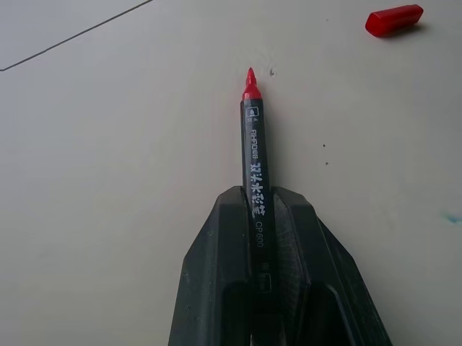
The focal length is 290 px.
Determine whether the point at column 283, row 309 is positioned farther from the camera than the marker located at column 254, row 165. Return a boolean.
false
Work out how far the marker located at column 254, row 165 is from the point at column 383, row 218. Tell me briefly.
About 50 millimetres.
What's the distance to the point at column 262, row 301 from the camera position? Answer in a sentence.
The depth is 78 millimetres.
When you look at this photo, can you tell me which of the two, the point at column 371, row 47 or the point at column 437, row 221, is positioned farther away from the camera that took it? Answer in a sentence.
It's the point at column 371, row 47.
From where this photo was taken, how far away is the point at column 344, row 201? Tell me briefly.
Roughly 103 millimetres from the viewpoint.
